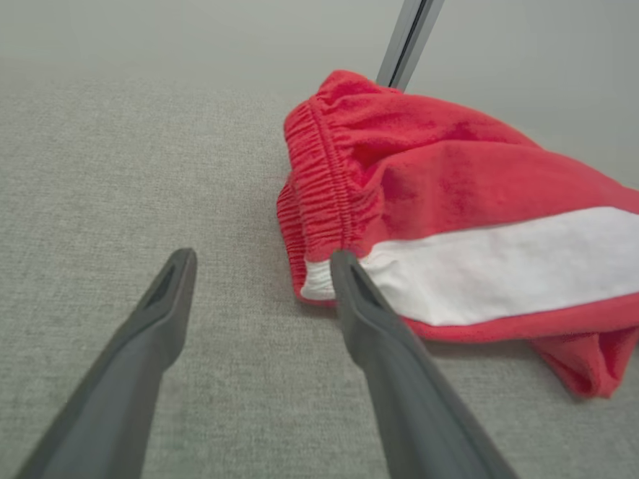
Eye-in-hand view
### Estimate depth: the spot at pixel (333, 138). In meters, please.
0.146 m

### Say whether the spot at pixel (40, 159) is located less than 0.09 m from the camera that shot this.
no

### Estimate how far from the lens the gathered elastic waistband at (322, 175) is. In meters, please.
0.143 m

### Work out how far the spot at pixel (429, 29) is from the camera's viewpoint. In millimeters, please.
639 mm

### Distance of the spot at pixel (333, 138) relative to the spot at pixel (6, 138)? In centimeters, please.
20.6 cm

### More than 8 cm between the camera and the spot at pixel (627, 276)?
yes

